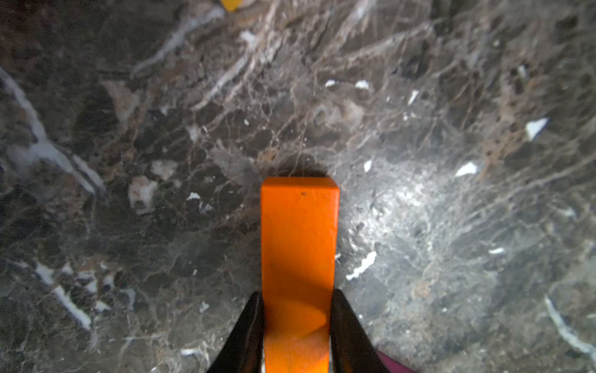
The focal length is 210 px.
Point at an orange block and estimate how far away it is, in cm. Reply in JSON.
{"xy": [299, 201], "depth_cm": 7.5}
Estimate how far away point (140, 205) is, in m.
0.092
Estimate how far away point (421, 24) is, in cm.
7.5
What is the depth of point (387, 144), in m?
0.084
